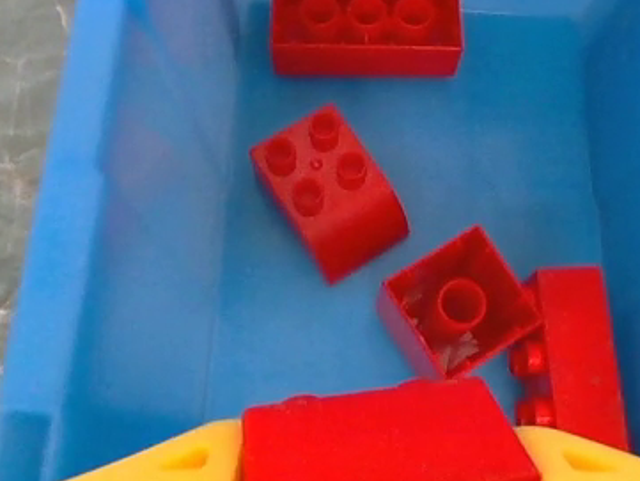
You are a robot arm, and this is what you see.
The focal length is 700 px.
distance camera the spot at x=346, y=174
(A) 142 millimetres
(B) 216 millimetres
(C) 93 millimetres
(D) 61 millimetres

(B) 216 millimetres

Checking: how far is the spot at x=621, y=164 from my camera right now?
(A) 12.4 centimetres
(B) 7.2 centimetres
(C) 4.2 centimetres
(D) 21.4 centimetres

(D) 21.4 centimetres

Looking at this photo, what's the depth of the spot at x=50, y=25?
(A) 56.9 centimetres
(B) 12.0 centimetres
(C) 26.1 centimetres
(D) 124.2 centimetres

(C) 26.1 centimetres

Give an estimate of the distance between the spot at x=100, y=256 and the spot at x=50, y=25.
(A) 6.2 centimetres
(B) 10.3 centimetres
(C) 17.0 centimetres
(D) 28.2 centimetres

(C) 17.0 centimetres

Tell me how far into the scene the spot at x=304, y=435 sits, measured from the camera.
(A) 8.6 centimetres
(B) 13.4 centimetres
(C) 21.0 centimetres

(A) 8.6 centimetres

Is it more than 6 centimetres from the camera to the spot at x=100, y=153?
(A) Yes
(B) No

(A) Yes

